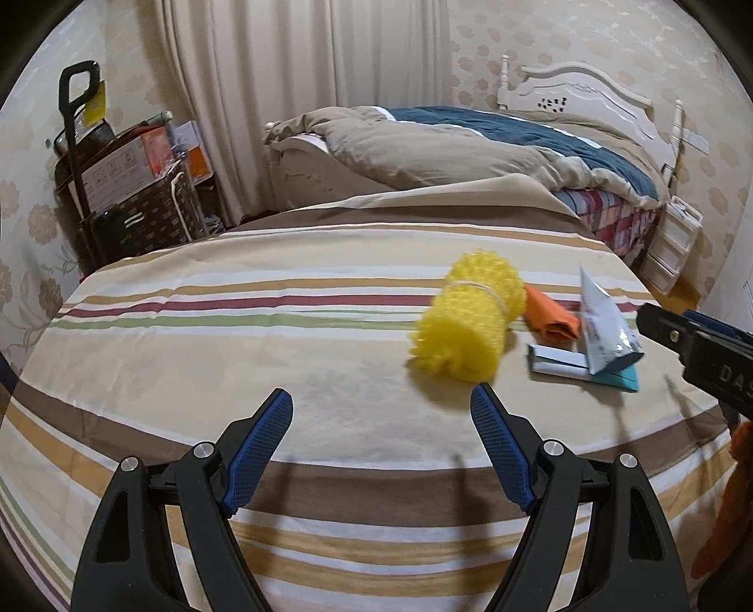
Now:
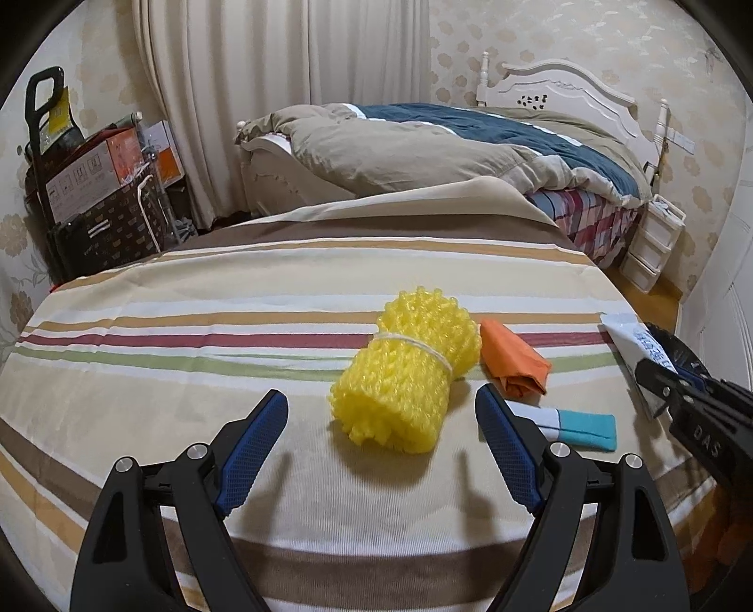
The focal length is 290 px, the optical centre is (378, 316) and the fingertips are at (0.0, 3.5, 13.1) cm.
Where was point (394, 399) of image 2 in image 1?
[473, 321]
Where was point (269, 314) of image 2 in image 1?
[340, 280]
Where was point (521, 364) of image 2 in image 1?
[557, 317]
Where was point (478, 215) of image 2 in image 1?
[512, 207]
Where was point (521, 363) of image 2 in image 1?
[557, 316]
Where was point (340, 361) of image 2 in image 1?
[410, 314]
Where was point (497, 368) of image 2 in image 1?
[537, 320]
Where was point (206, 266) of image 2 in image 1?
[270, 243]
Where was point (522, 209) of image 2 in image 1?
[550, 203]
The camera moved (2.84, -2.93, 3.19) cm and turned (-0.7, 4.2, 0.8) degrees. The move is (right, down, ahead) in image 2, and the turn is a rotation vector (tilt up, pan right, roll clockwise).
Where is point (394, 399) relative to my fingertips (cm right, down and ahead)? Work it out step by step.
Same point in image 1: (473, 321)
Lens distortion: small
With the camera's turn undone = (473, 321) rotated by (0.7, -4.2, -0.8) degrees = (450, 316)
Disparity in y = 316 - 399 = -83 px
Pixels from centre = 316 - 316 = 0 px
Depth = (focal length · move down - pixels from centre · move ahead) / disparity = (290 · (-2.93) - 0 · 3.19) / (-83) = (-849.7 - 0) / (-83) = -849.7 / (-83) = 10.2 cm
Right of the camera = (x - centre x) · depth / focal length = (394 - 378) · 10.2 / 290 = 0.6 cm
Down from the camera = (y - centre y) · depth / focal length = (399 - 316) · 10.2 / 290 = 2.9 cm
From the fingertips = (right, down, depth) - fingertips = (0.6, 2.9, 10.2) - (0.0, 3.5, 13.1) = (0.6, -0.6, -2.9) cm
Between the fingers? maybe
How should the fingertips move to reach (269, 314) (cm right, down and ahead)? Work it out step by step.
Same point in image 1: (340, 280)
Lens distortion: too large to triangulate
Depth by eye ≈ 19.1 cm
Right of the camera ≈ -7.5 cm
Down from the camera ≈ -0.1 cm
From the fingertips = (right, down, depth) - fingertips = (-7.5, -0.1, 19.1) - (0.0, 3.5, 13.1) = (-7.5, -3.6, 6.0) cm
Between the fingers? no
